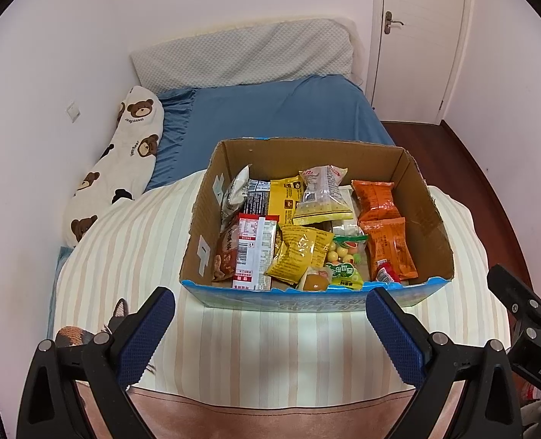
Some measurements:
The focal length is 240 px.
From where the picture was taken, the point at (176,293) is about 12 in away.
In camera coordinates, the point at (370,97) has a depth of 59 in.
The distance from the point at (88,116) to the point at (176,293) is 44 in.
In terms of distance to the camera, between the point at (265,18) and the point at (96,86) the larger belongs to the point at (265,18).
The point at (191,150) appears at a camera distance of 39 in.
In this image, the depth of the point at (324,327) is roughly 11 in.
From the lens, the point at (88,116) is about 32 in away.
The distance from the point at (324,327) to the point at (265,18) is 60 in.
